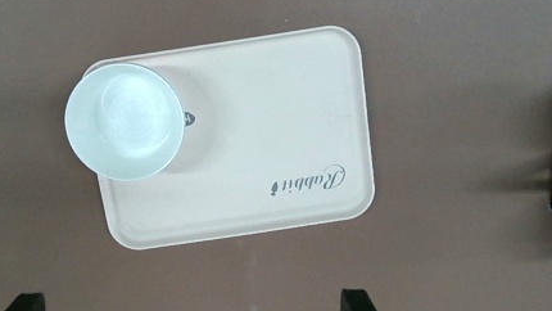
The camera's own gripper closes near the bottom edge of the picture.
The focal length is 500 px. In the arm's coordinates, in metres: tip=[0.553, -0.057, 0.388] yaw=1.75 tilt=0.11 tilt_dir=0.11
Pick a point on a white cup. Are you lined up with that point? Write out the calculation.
White cup: at (125, 125)
Going straight down, the gripper lands at: (220, 98)
Offset right in the picture ~ -0.103 m
Offset up in the picture ~ -0.025 m
Picture right, in the arm's axes = (cos(yaw), sin(yaw)) = (cos(1.75), sin(1.75)) = (-0.178, 0.984)
Picture up, in the arm's axes = (-sin(yaw), cos(yaw)) = (-0.984, -0.178)
Move = offset right * picture right + offset up * picture up = -0.103 * (-0.178, 0.984) + (-0.025) * (-0.984, -0.178) = (0.043, -0.097) m
Target = tip + move = (0.553, -0.057) + (0.043, -0.097) = (0.596, -0.154) m
Length of the move = sqrt(0.043**2 + (-0.097)**2) = 0.106 m
Lined up (within 0.02 m)? 0.106 >= 0.02, so no
